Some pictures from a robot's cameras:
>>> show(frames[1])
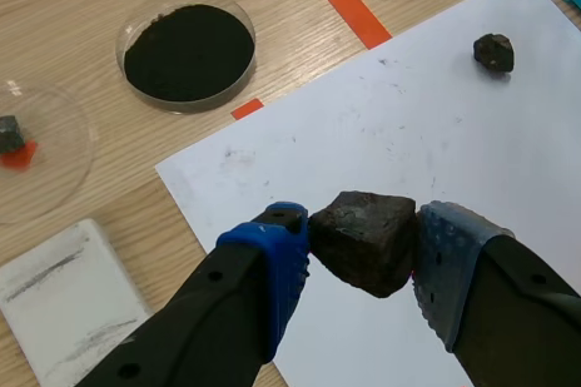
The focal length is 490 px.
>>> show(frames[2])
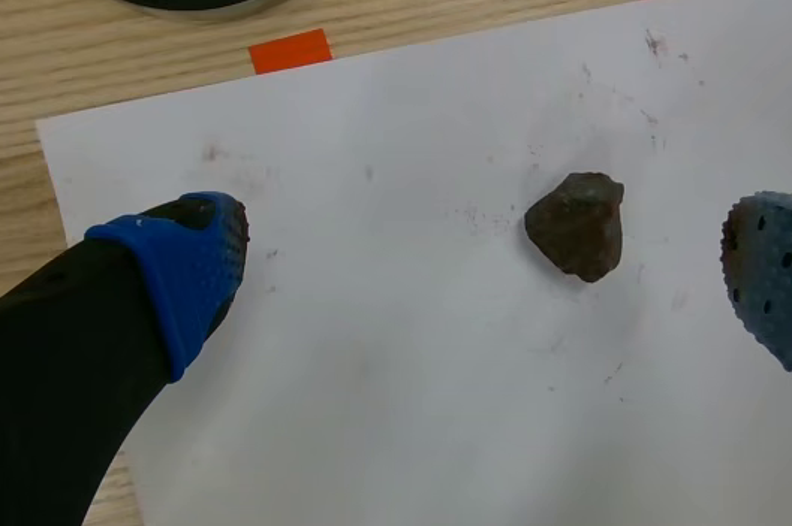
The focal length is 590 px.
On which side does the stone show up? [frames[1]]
left
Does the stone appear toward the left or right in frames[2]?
right
